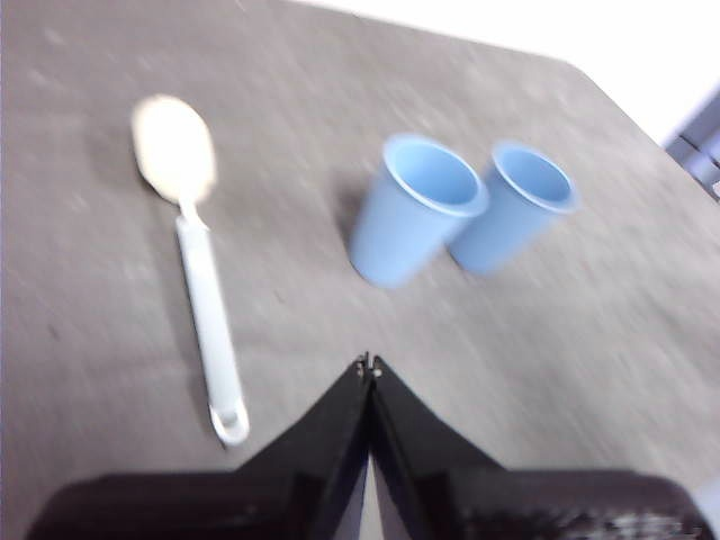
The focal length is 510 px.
- Estimate the cup brush handle's real width, not how big it looks in the image.
- 0.7 inches
